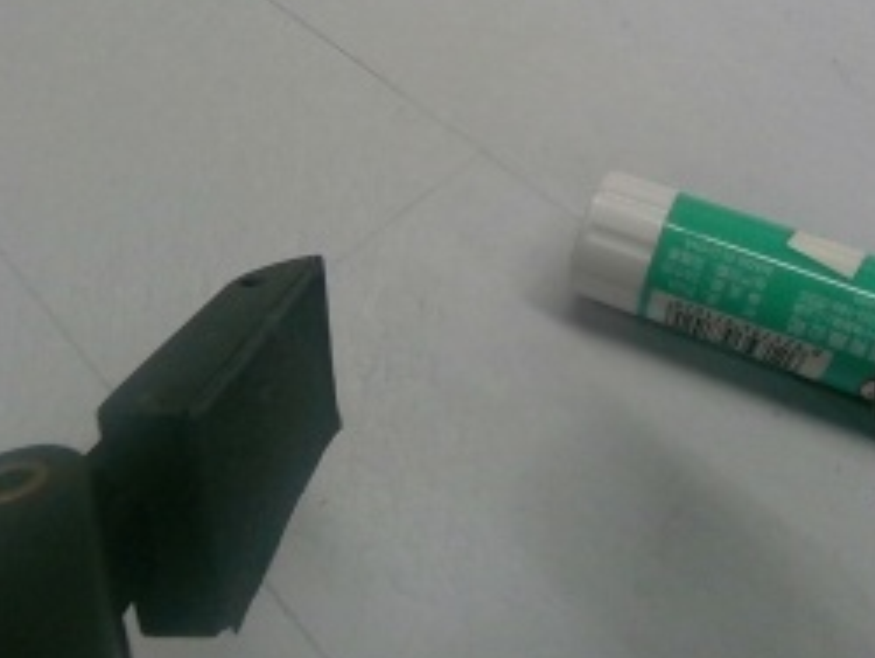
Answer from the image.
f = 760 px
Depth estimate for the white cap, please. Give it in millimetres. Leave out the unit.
143

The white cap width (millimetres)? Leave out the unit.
14

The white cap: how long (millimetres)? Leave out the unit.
25

